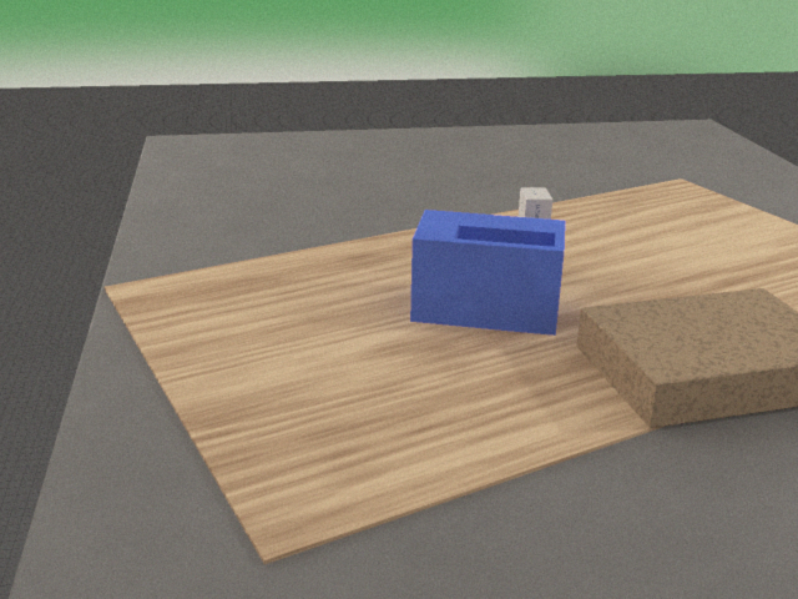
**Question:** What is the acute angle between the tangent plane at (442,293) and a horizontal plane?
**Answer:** 90°

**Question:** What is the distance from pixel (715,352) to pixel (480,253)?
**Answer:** 0.16 meters

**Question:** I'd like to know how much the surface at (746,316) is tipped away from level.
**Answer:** 0°

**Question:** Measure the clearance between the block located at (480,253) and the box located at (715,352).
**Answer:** 0.02 meters

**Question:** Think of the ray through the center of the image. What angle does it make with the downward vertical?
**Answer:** 64°

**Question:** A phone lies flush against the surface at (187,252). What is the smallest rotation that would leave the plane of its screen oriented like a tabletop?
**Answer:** 0°

